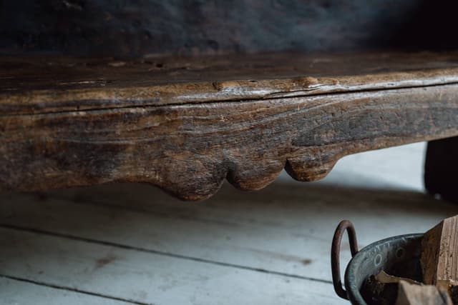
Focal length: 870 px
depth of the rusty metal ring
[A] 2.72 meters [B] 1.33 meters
[B] 1.33 meters

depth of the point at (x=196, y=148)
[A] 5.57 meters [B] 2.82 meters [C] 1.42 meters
[C] 1.42 meters

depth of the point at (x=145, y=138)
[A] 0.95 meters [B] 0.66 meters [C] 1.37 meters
[C] 1.37 meters

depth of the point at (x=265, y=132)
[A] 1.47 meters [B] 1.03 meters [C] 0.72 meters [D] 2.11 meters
[A] 1.47 meters

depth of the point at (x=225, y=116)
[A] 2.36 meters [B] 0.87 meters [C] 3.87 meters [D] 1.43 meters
[D] 1.43 meters

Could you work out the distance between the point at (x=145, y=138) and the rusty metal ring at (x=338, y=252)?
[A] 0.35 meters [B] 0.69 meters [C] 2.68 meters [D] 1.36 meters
[A] 0.35 meters

